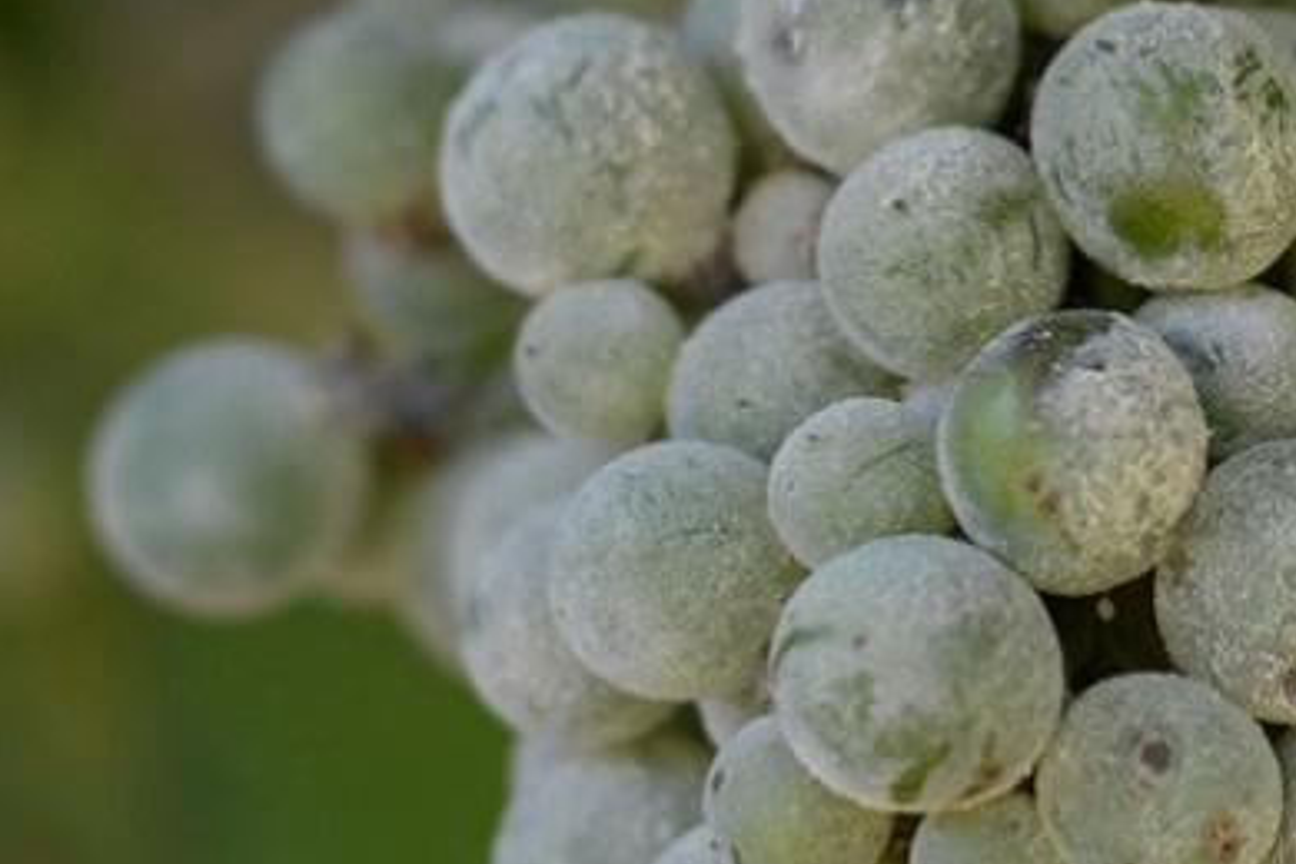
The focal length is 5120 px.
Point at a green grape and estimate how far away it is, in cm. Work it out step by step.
Location: (586, 157)
Edges: (440, 184), (729, 131)
Span in pixels = sqrt((729 - 440)^2 + (184 - 131)^2) = 294 px
Physical span ≈ 1.4 cm
Depth = focal length * physical span / span in pixels = 5120 * 1.4 / 294 = 24.4 cm
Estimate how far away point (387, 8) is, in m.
0.28
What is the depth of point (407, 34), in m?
0.27
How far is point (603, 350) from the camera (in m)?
0.23
